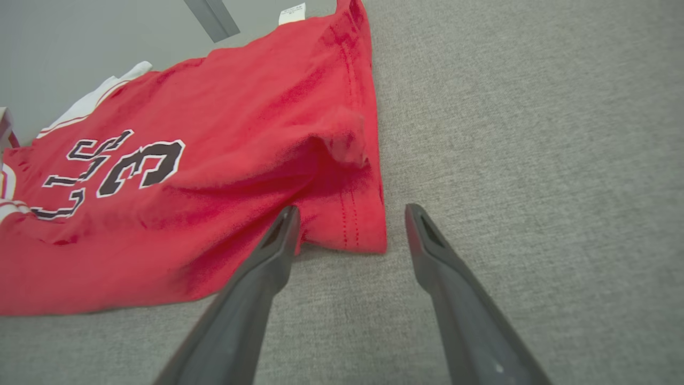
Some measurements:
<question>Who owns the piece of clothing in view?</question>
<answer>Can't tell from the photo.</answer>
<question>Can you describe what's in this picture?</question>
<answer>A red garment with black-and-white lettering lies crumpled on a grey fabric-like surface, with two dark gripper fingers in the foreground.</answer>
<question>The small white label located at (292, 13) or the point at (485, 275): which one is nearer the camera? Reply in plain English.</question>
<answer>I'd say the point at (485, 275).</answer>
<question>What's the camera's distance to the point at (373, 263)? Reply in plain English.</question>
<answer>0.119 metres, roughly.</answer>
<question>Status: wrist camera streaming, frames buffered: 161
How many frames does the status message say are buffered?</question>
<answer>The status message says 161 frames are buffered.</answer>
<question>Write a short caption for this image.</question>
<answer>Gripper reaching toward a red garment</answer>
